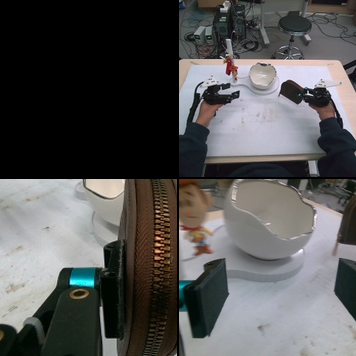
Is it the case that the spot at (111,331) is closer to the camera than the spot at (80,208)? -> Yes.
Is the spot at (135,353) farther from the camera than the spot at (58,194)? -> No.
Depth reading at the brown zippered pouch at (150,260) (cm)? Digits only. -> 8.7
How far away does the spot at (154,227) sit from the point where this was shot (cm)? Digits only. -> 9.1
